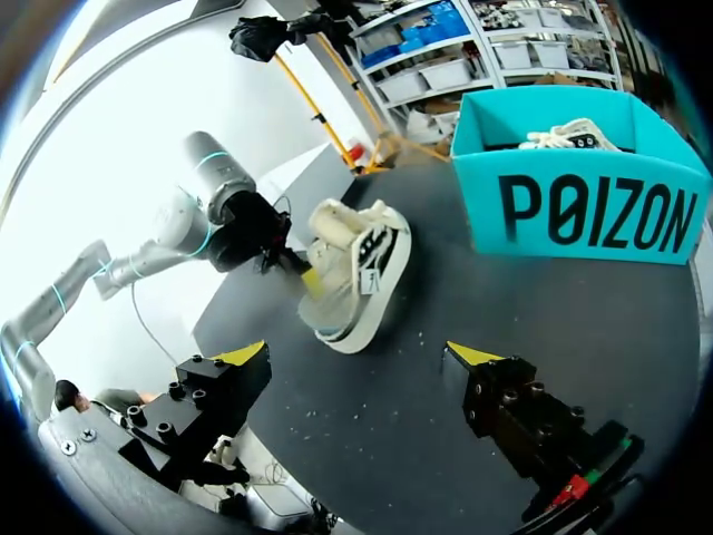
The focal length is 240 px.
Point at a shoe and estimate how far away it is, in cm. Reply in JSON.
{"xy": [360, 253], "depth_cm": 30.0}
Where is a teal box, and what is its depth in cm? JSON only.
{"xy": [533, 201], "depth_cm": 19.6}
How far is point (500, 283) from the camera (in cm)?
26.3
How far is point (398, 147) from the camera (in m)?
2.178
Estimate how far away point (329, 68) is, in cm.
167.2
